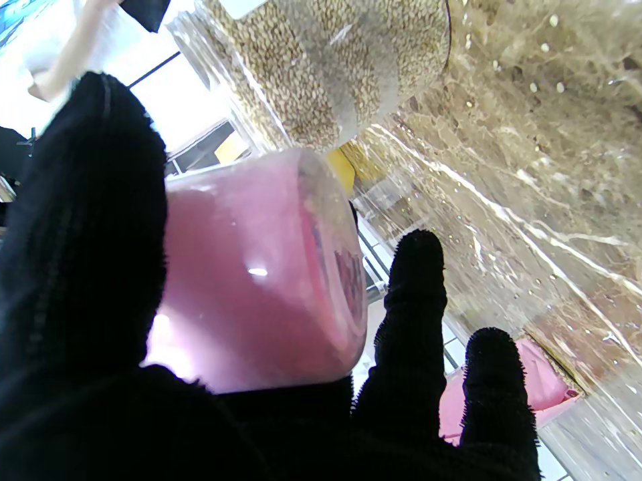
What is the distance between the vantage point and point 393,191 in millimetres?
346

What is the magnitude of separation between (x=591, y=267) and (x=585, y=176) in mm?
48

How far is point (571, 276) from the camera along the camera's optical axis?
0.179 m

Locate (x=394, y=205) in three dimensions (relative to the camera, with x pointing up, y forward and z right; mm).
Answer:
(35, 372, 72)

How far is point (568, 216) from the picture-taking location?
15.4cm

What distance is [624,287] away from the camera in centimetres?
15.1

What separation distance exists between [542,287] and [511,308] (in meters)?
0.067

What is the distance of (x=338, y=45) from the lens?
0.424 feet

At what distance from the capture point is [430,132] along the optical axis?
21.5cm

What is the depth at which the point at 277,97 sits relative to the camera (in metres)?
0.129

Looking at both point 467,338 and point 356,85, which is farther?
point 467,338

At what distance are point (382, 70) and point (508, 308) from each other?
0.210 meters

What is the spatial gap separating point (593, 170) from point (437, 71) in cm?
7.1

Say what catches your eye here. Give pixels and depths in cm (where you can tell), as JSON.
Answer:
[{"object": "pink container", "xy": [253, 267]}, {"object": "grain jar", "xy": [319, 67], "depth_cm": 13.0}]

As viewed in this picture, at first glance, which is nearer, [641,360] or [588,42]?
[588,42]

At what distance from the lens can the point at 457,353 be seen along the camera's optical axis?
0.631 m

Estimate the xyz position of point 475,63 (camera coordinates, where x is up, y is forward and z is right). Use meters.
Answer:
(0.067, 0.145, 0.058)

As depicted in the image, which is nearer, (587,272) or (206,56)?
(206,56)
